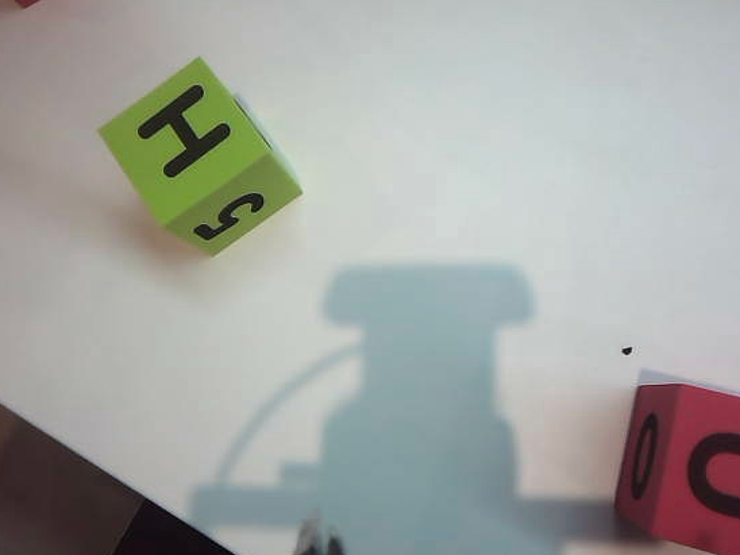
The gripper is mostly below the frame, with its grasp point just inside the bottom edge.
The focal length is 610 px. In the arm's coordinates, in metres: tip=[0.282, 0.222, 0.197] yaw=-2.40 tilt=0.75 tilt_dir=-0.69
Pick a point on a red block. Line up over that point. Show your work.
Red block: pixel (712, 469)
Going straight down, the gripper lands at: (413, 476)
Error right in the picture ≈ 0.100 m
Error up in the picture ≈ 0.009 m
Picture right, in the arm's axes = (cos(yaw), sin(yaw)) = (cos(-2.40), sin(-2.40)) = (-0.737, -0.675)
Picture up, in the arm's axes = (-sin(yaw), cos(yaw)) = (0.675, -0.737)
Move = error right · picture right + error up · picture up = 0.100 · (-0.737, -0.675) + 0.009 · (0.675, -0.737) = (-0.068, -0.074) m
Target = tip + move = (0.282, 0.222) + (-0.068, -0.074) = (0.214, 0.148) m
Length of the move = √((-0.068)² + (-0.074)²) = 0.100 m
Lined up to begin with (within 0.02 m)? 0.100 ≥ 0.02, so no
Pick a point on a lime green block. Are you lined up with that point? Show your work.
Lime green block: pixel (196, 158)
Going straight down, the gripper lands at: (413, 476)
Error right in the picture ≈ -0.080 m
Error up in the picture ≈ 0.120 m
Picture right, in the arm's axes = (cos(yaw), sin(yaw)) = (cos(-2.40), sin(-2.40)) = (-0.737, -0.675)
Picture up, in the arm's axes = (-sin(yaw), cos(yaw)) = (0.675, -0.737)
Move = error right · picture right + error up · picture up = -0.080 · (-0.737, -0.675) + 0.120 · (0.675, -0.737) = (0.140, -0.034) m
Target = tip + move = (0.282, 0.222) + (0.140, -0.034) = (0.422, 0.188) m
Length of the move = √(0.140² + (-0.034)²) = 0.144 m
Lined up (within 0.02 m)? 0.144 ≥ 0.02, so no
